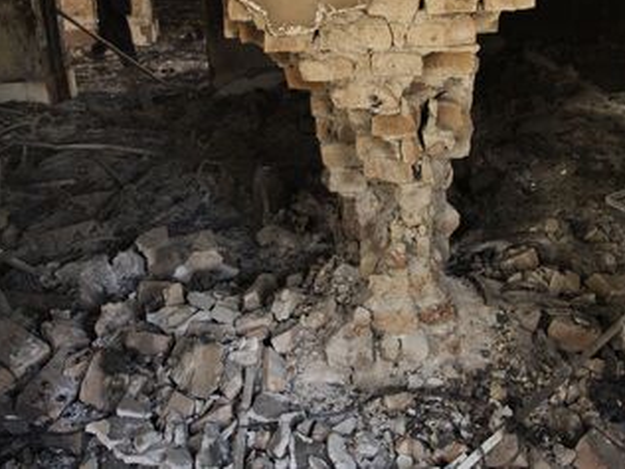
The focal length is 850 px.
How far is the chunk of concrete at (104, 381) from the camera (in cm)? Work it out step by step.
Edge pixels: (114, 352), (94, 409)
Real span: about 24.7 cm
Span in the image = sqrt((114 - 94)^2 + (409 - 352)^2) = 60 px
Distance from the camera = focal length * real span / span in the image = 850 * 24.7 / 60 = 349.9 cm
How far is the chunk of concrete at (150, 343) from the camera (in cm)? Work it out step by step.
Edge pixels: (124, 340), (170, 348)
Real span: about 19.8 cm
Span in the image = sqrt((170 - 124)^2 + (348 - 340)^2) = 47 px
Distance from the camera = focal length * real span / span in the image = 850 * 19.8 / 47 = 358.1 cm
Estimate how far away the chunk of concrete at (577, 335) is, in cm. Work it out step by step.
Edge pixels: (547, 326), (593, 343)
Real span: about 20.9 cm
Span in the image = sqrt((593 - 547)^2 + (343 - 326)^2) = 49 px
Distance from the camera = focal length * real span / span in the image = 850 * 20.9 / 49 = 362.6 cm
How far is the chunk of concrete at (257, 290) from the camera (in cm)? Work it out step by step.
Edge pixels: (273, 274), (245, 311)
Real span: about 21.4 cm
Span in the image = sqrt((273 - 245)^2 + (311 - 274)^2) = 46 px
Distance from the camera = focal length * real span / span in the image = 850 * 21.4 / 46 = 395.4 cm
